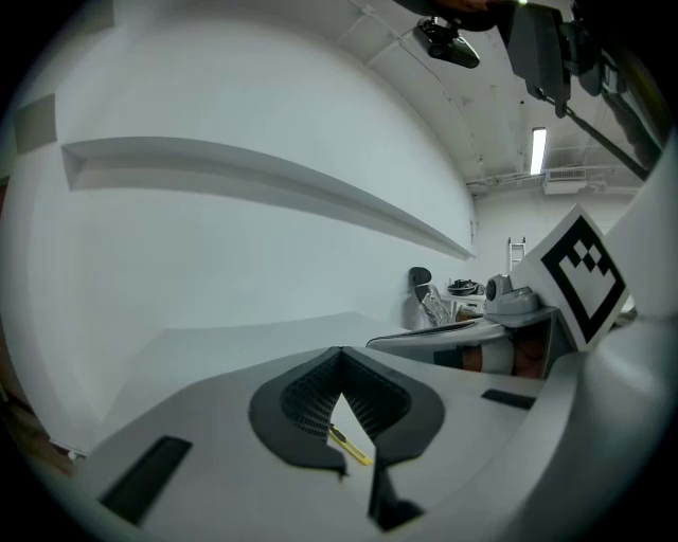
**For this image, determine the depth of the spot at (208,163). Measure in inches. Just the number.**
20.8

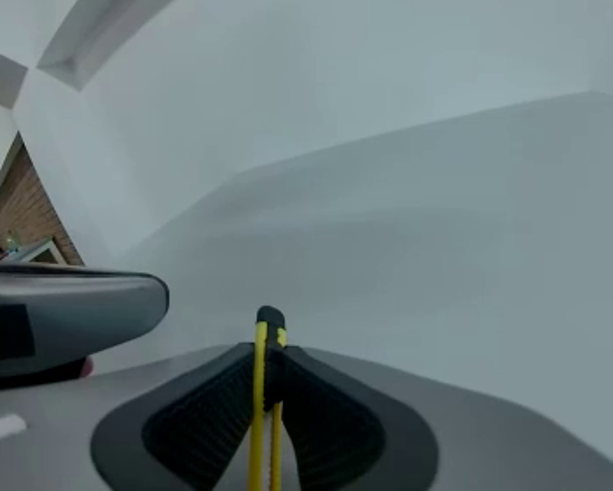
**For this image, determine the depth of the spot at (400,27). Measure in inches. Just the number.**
18.9

